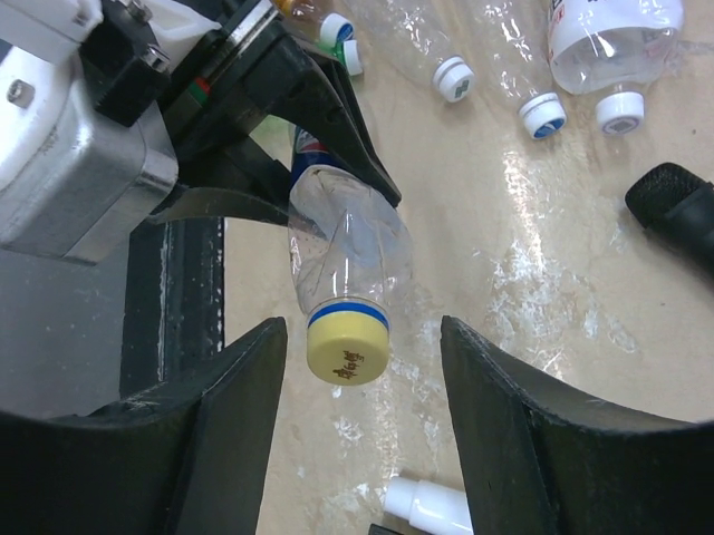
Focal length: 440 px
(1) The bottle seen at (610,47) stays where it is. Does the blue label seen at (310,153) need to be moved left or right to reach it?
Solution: right
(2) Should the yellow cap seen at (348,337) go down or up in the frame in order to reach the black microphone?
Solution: up
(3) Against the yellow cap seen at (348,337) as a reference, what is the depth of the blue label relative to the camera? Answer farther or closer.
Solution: farther
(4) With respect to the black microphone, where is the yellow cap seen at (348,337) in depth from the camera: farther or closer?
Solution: closer
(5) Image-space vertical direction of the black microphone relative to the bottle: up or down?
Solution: down
